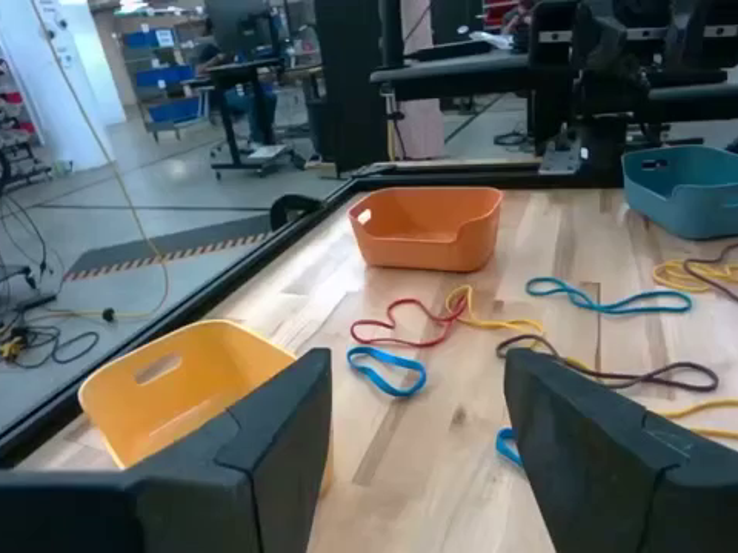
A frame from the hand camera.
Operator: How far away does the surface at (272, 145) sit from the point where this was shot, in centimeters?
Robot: 511.1 cm
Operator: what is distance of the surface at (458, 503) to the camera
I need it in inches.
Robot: 10.3 in
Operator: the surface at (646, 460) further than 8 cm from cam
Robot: No
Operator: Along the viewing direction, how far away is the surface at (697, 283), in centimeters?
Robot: 42.1 cm
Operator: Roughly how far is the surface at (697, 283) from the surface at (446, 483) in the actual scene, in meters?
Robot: 0.301 m
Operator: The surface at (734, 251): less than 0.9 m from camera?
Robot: Yes
